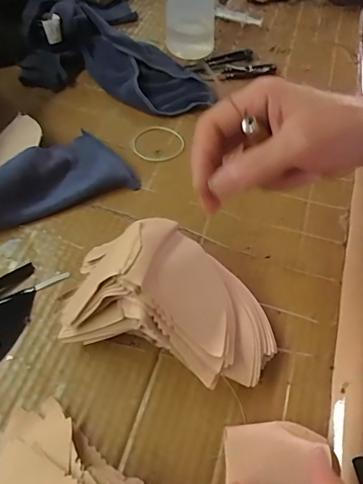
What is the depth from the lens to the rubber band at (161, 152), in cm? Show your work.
Edges: (130, 144), (185, 144)
Actual size across the line of sight ≈ 6.1 cm
Size in pixels = 185 - 130 = 55 px
Focal length ≈ 410 px
Distance from the camera = focal length * actual size / size in pixels = 410 * 6.1 / 55 = 45.5 cm
